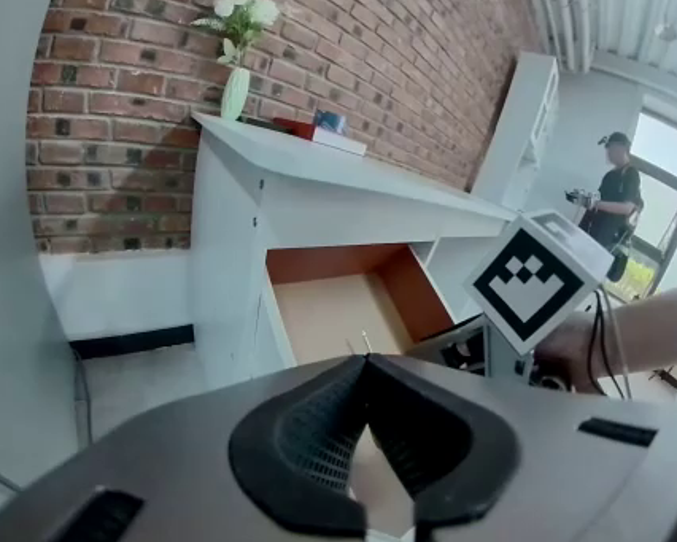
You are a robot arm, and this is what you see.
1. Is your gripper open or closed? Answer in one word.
Closed
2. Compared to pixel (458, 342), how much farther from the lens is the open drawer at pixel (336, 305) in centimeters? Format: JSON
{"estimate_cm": 22.2}
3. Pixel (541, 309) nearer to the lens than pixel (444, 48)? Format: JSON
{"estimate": true}
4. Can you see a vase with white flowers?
Yes, on top of the white cabinet.
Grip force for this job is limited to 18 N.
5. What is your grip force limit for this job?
18 N
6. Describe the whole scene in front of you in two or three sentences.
A white cabinet stands against a red brick wall, with an open drawer that has a light bottom and reddish-brown sides. On top are a pale green vase of white flowers and a few book-like or box-like items. To the right are a black-and-white marker on a cube, someone's arm, and a person in a dark cap and shirt standing near a window.
